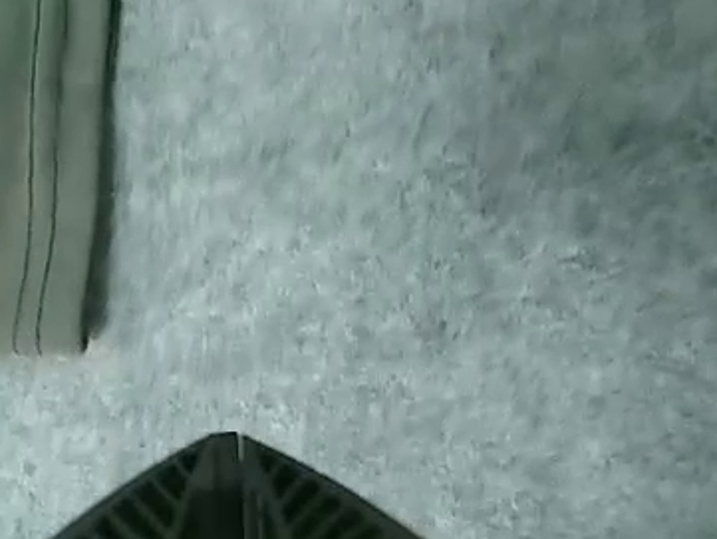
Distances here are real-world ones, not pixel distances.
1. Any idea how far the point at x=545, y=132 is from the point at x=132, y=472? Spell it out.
Six inches.
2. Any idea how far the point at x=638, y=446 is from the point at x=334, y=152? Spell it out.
Four inches.
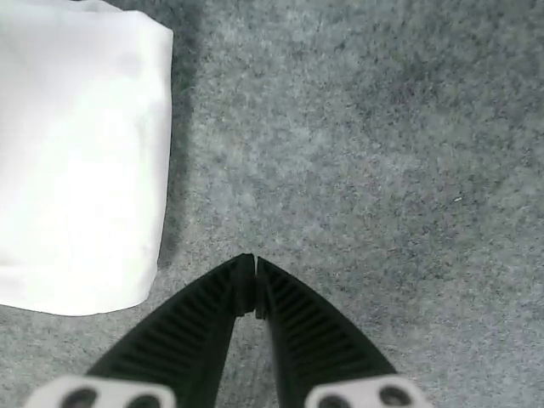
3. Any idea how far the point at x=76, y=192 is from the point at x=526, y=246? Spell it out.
Ten inches.
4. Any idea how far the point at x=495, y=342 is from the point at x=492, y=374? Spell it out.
One inch.
